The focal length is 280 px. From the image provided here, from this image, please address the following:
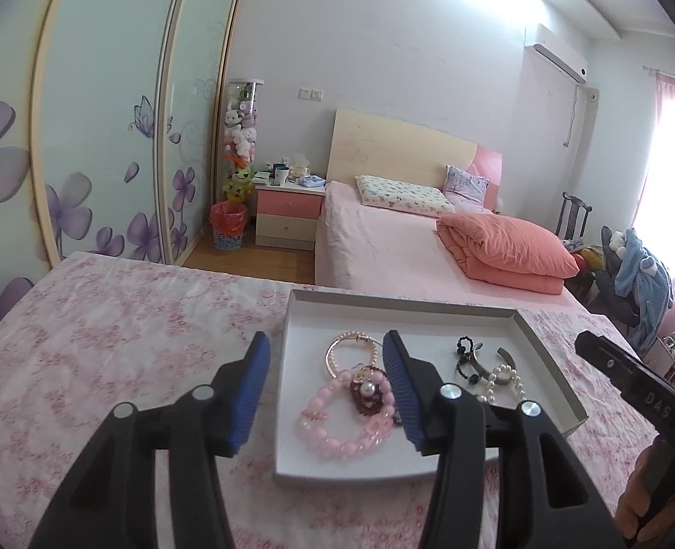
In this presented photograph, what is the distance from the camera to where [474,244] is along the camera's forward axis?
1163 mm

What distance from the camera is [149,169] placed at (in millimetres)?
1078

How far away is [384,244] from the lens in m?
1.305

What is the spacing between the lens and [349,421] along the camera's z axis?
220mm

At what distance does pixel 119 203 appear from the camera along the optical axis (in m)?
0.887

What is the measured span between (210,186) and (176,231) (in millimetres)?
650

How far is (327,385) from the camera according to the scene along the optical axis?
0.813ft

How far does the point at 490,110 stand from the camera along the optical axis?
185.3 cm

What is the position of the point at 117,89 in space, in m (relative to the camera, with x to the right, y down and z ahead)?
(-0.827, -0.700, 0.648)

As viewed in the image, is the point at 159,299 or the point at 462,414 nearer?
the point at 462,414

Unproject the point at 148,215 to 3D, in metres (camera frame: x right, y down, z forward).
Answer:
(-0.936, -0.291, 1.161)

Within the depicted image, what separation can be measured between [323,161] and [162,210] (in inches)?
49.16

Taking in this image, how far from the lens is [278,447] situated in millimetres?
173

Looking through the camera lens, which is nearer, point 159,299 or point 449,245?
point 159,299

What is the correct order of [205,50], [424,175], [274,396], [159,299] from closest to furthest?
[274,396] → [159,299] → [205,50] → [424,175]

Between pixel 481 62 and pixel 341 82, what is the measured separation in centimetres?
123.4

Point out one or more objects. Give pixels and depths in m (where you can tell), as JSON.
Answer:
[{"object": "rose-gold pearl bangle", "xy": [350, 354]}, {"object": "pink bead bracelet", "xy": [345, 417]}, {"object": "white tray", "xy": [553, 375], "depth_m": 0.263}, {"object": "floral cloth", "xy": [98, 338], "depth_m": 0.221}]

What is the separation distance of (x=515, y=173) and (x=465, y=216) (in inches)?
57.82
